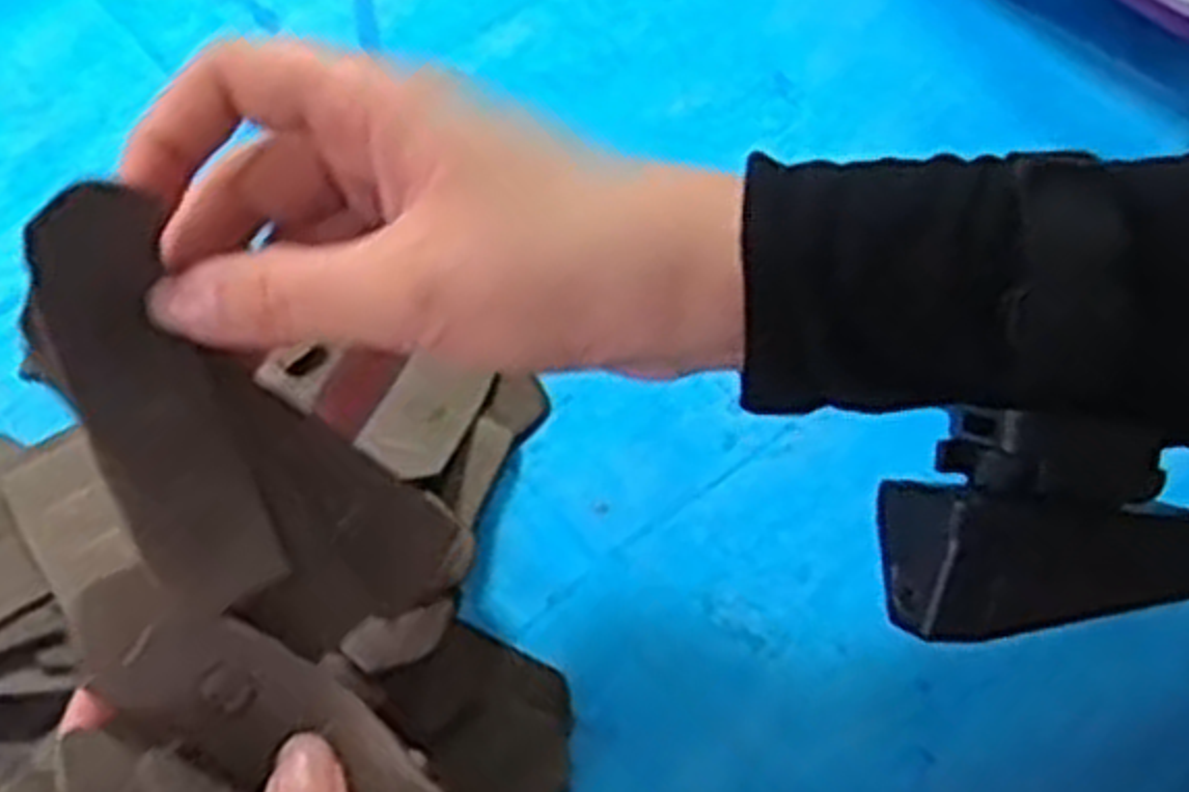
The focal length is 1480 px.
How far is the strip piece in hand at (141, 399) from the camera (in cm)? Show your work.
Opposite edges: (52, 199), (265, 598)
Actual size ≈ 9.2 cm
Size in the image = √((265 - 52)² + (598 - 199)²) = 452 px
Distance = focal length · actual size / size in the image = 1480 · 9.2 / 452 = 30.1 cm
